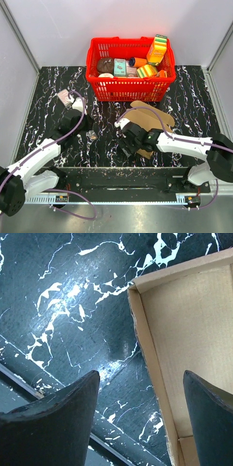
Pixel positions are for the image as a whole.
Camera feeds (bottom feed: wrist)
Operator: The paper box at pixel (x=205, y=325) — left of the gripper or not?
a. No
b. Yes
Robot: a
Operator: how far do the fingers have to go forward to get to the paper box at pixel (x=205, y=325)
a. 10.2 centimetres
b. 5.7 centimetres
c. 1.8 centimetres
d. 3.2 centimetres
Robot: b
